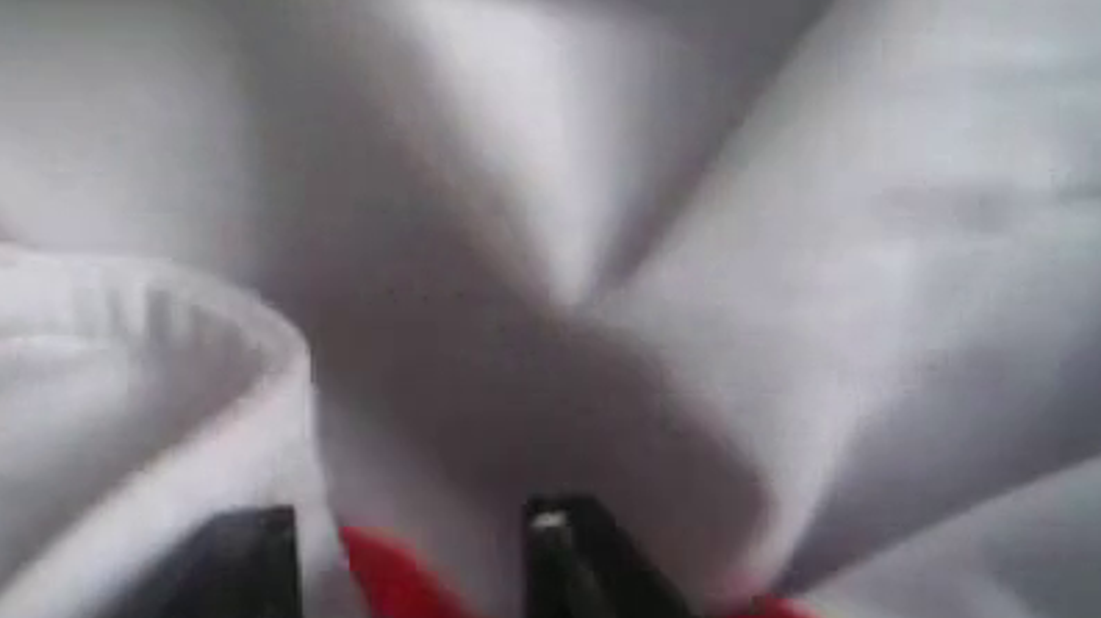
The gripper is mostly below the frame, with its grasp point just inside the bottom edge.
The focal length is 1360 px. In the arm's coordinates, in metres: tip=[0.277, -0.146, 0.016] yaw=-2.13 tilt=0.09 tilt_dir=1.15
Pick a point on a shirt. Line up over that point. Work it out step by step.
Shirt: at (755, 56)
Spot straight below the gripper: (428, 440)
Error right in the image ≈ 0.031 m
Error up in the image ≈ 0.041 m
Image right, in the arm's axes = (cos(yaw), sin(yaw)) = (cos(-2.13), sin(-2.13)) = (-0.531, -0.848)
Image up, in the arm's axes = (-sin(yaw), cos(yaw)) = (0.848, -0.531)
Move = error right × image right + error up × image up = 0.031 × (-0.531, -0.848) + 0.041 × (0.848, -0.531) = (0.018, -0.048) m
New position = tip + move = (0.277, -0.146) + (0.018, -0.048) = (0.295, -0.194) m
Length of the move = √(0.018² + (-0.048)²) = 0.051 m
Lined up before the move (within 0.02 m)? 0.051 ≥ 0.02, so no
